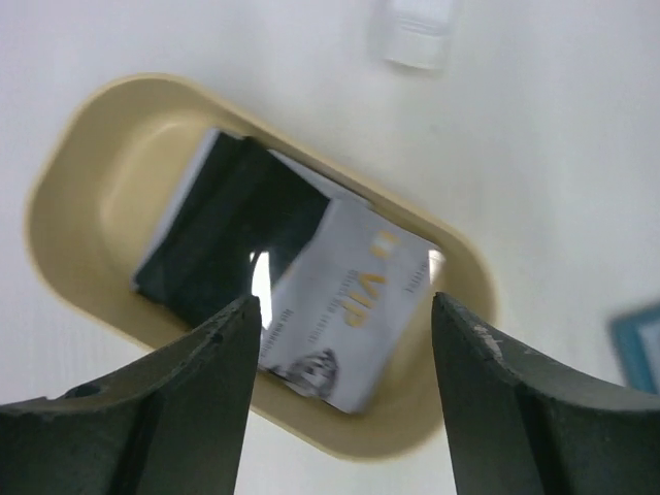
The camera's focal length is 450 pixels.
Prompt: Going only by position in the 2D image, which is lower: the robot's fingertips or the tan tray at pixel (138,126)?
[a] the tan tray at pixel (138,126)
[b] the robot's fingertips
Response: b

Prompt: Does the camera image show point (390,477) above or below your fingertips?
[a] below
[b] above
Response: a

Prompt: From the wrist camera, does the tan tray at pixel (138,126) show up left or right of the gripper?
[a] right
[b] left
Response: b

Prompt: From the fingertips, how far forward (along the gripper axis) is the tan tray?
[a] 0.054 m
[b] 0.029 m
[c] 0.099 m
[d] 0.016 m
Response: c

